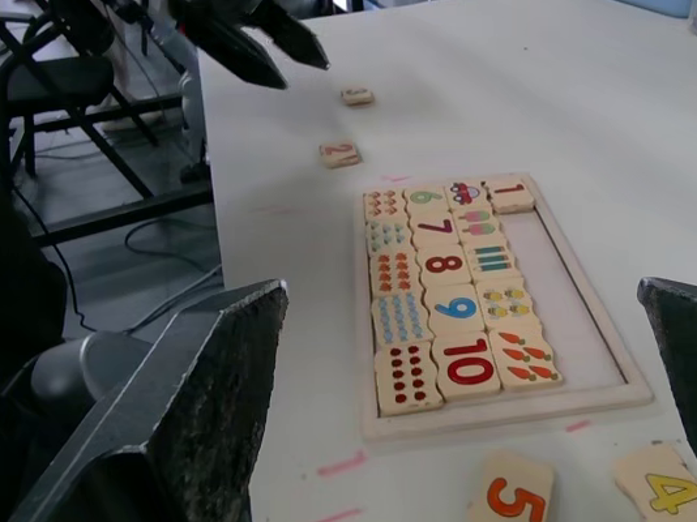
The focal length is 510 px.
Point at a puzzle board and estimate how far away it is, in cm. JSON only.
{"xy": [593, 367], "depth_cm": 23.6}
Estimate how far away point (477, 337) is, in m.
0.251
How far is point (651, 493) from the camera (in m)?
0.187
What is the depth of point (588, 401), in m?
0.222
